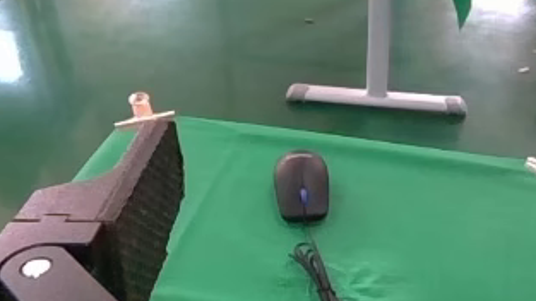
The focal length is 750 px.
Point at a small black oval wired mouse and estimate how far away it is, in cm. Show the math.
Pixel: (303, 188)
Edges: (274, 188), (329, 188)
Apparent size = 329 − 274 = 55 px
True size ≈ 5.9 cm
Depth = focal length × true size ÷ apparent size = 750 × 5.9 ÷ 55 = 80.5 cm
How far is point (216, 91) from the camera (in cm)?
243.3
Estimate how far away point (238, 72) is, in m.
2.528
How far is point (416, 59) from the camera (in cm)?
264.6
